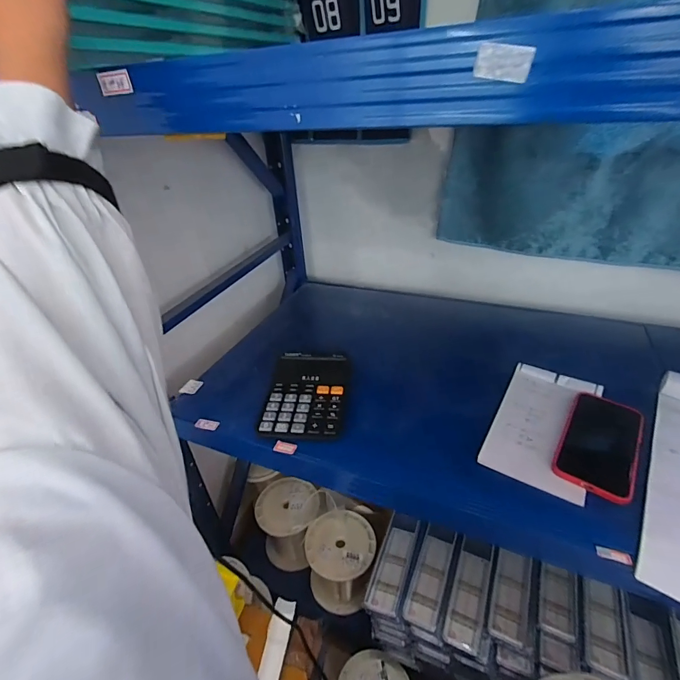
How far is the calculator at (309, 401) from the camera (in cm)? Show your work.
Edge pixels: (265, 399), (346, 399)
Actual size ≈ 11.8 cm
Apparent size = 346 − 265 = 81 px
Focal length ≈ 380 px
Depth = focal length × actual size / apparent size = 380 × 11.8 / 81 = 55.4 cm
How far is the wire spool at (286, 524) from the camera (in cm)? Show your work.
Edge pixels: (288, 477), (288, 572)
Actual size ≈ 21.0 cm
Apparent size = 572 − 477 = 95 px
Depth = focal length × actual size / apparent size = 380 × 21.0 / 95 = 84.0 cm
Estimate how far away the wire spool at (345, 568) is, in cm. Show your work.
Edge pixels: (340, 508), (340, 616)
Actual size ≈ 21.6 cm
Apparent size = 616 − 508 = 108 px
Depth = focal length × actual size / apparent size = 380 × 21.6 / 108 = 76.0 cm
